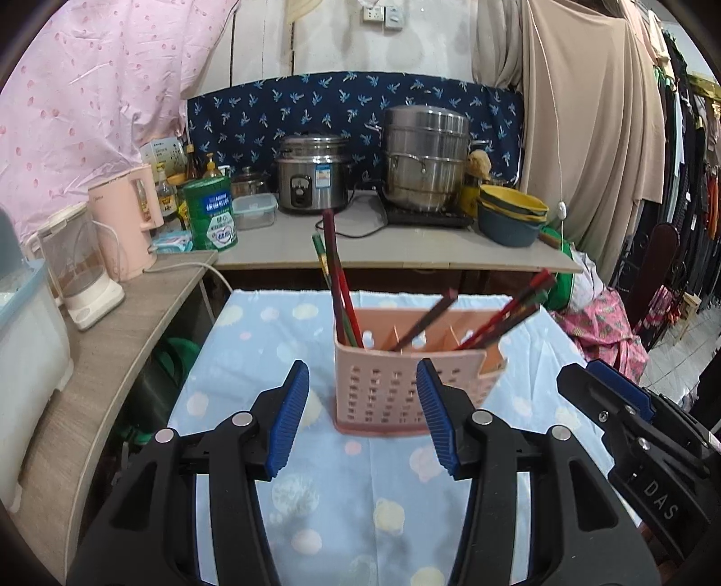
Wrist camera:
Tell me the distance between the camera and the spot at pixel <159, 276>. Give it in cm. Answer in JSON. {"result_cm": 49.7}
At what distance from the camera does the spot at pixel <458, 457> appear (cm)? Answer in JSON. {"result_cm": 6.2}
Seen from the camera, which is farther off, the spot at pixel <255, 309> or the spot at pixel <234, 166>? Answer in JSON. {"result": "spot at pixel <234, 166>"}
